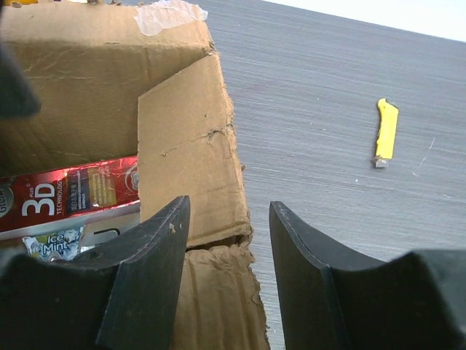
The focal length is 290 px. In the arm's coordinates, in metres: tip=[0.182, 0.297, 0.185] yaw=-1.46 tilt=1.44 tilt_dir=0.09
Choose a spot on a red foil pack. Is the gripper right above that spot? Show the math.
Red foil pack: at (42, 200)
Spot straight below the gripper: (228, 209)
Gap right in the image ≈ -0.162 m
Gap up in the image ≈ 0.052 m
Image right, in the arm's axes = (cos(yaw), sin(yaw)) = (cos(-1.46), sin(-1.46)) = (0.111, -0.994)
Image up, in the arm's axes = (-sin(yaw), cos(yaw)) = (0.994, 0.111)
Move = gap right × image right + gap up × image up = -0.162 × (0.111, -0.994) + 0.052 × (0.994, 0.111) = (0.034, 0.167) m
Goal = tip + move = (0.182, 0.297) + (0.034, 0.167) = (0.216, 0.464) m
Distance to move = √(0.034² + 0.167²) = 0.170 m
Lined up (within 0.02 m)? 0.170 ≥ 0.02, so no
